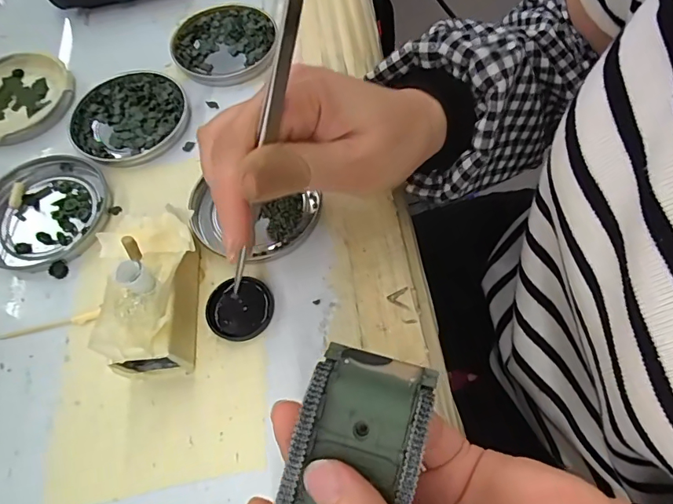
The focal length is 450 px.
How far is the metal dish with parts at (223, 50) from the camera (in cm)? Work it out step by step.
Endpoints: (169, 43), (275, 43)
True span: about 8.1 cm
Span in pixels = 275 - 169 = 106 px
Depth = focal length * true span / span in pixels = 450 * 8.1 / 106 = 34.4 cm
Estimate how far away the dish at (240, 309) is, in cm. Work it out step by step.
Endpoints: (205, 308), (274, 308)
True span: about 3.9 cm
Span in pixels = 274 - 205 = 69 px
Depth = focal length * true span / span in pixels = 450 * 3.9 / 69 = 25.4 cm
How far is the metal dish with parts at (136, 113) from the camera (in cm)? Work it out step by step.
Endpoints: (70, 117), (189, 117)
True span: about 8.3 cm
Span in pixels = 189 - 70 = 119 px
Depth = focal length * true span / span in pixels = 450 * 8.3 / 119 = 31.4 cm
